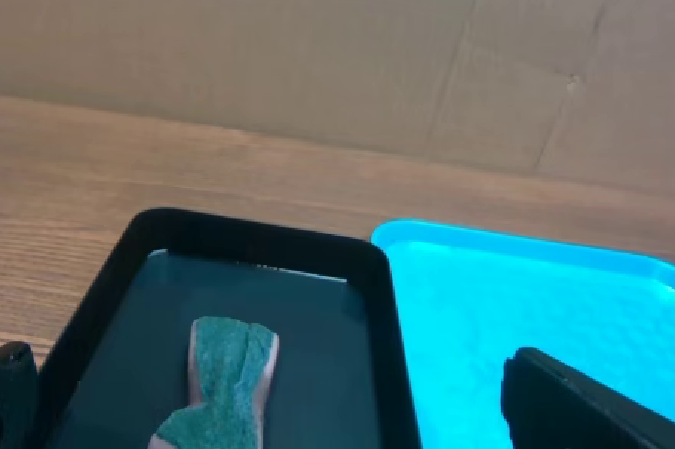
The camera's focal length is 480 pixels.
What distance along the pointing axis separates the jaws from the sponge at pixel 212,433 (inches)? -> 3 in.
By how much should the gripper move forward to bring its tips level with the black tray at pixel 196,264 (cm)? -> 24 cm.
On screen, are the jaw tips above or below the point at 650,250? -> Below.
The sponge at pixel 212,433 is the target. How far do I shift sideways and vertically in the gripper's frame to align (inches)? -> 1 in left, 5 in down.
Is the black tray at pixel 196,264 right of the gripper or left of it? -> Left.
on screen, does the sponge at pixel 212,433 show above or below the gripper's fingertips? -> Below.
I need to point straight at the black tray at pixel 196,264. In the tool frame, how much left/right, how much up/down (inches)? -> 2 in left, 5 in down.
